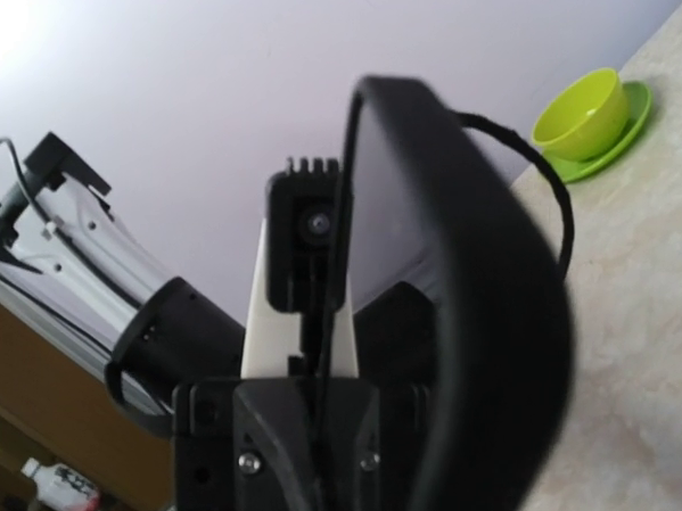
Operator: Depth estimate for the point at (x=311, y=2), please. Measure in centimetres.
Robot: It's about 67.1 centimetres away.
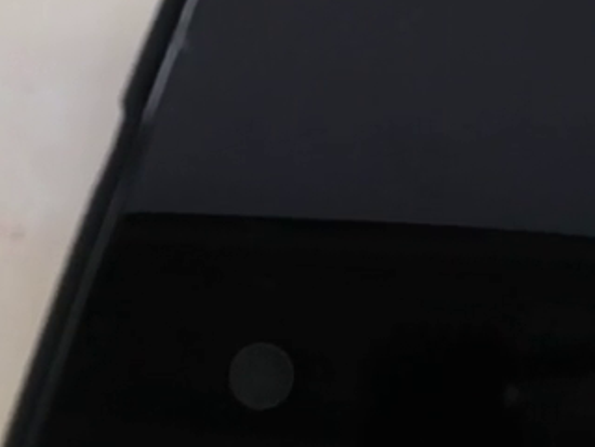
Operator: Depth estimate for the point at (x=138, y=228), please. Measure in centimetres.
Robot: It's about 10.7 centimetres away.
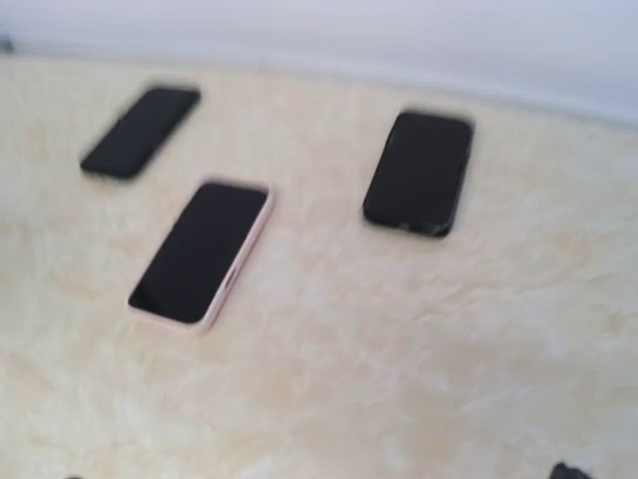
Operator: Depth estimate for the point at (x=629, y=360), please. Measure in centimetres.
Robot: It's about 32.4 centimetres away.
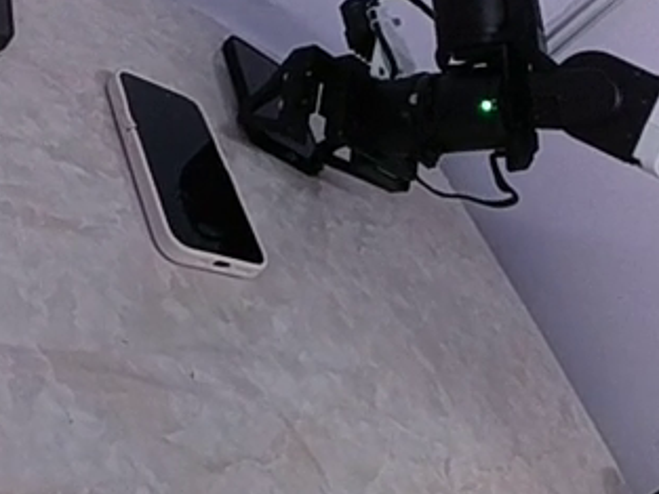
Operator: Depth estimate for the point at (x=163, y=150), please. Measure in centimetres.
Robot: It's about 42.6 centimetres away.
